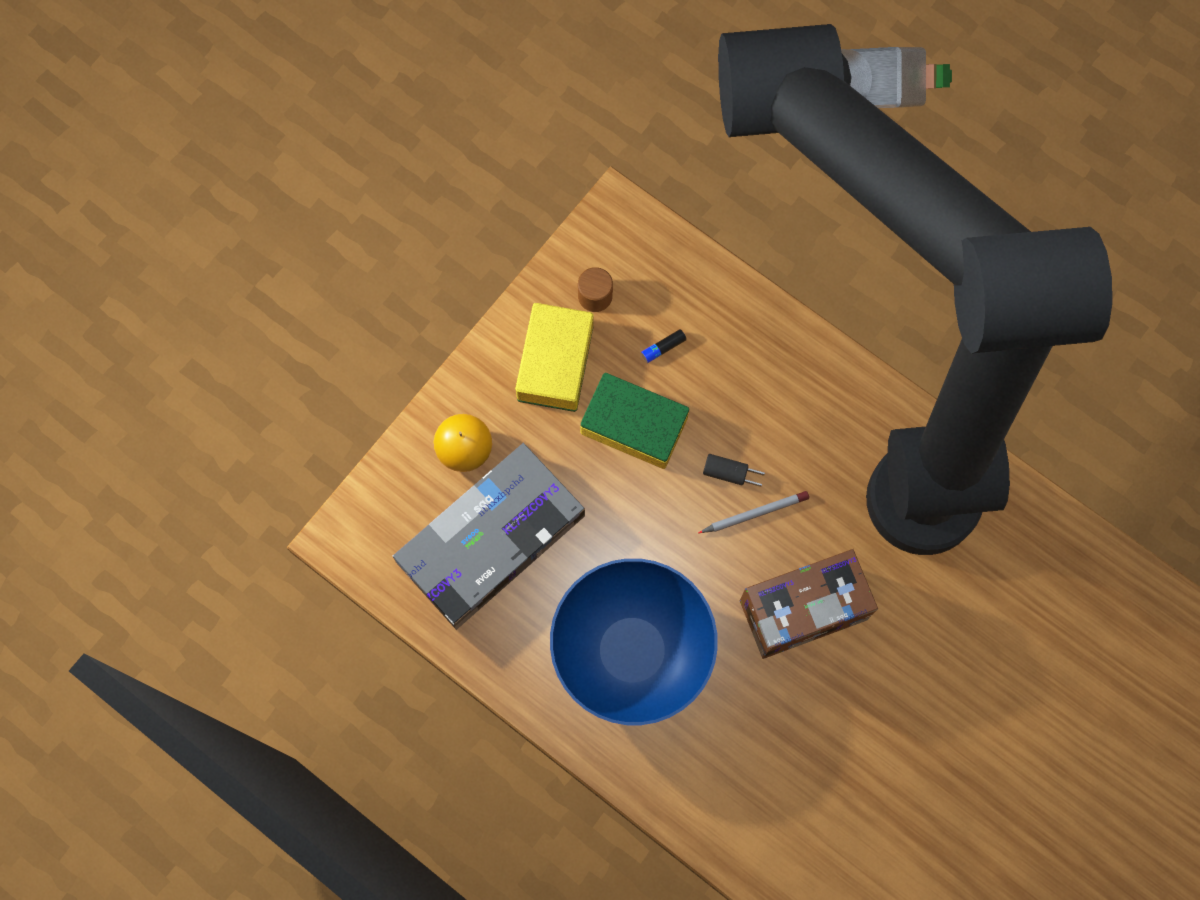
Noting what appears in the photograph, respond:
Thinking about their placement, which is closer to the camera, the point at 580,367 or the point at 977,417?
the point at 977,417

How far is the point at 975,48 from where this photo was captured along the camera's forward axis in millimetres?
2791

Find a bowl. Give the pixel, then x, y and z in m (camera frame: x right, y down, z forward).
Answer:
[633, 641], at (0.034, 0.197, 1.680)

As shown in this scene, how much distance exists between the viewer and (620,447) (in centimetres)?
172.4

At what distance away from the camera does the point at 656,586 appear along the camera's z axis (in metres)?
1.67

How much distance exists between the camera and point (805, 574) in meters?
1.63

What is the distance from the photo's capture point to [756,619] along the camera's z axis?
1.63 m

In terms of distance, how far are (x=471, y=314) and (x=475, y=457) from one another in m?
1.00

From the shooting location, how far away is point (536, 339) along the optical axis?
68.10 inches

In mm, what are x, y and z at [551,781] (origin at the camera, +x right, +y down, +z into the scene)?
(-73, 498, 2457)

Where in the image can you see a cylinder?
[595, 289]

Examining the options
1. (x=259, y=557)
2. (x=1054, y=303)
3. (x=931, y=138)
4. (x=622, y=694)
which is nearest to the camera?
(x=1054, y=303)

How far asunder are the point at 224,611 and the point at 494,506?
98.3 centimetres

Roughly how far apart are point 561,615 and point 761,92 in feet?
1.83

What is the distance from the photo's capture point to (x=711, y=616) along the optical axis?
162.6 cm

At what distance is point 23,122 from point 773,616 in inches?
69.06

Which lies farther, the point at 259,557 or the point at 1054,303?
the point at 259,557

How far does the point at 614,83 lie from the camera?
109.06 inches

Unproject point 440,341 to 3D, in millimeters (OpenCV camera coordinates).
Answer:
(-258, -176, 2644)
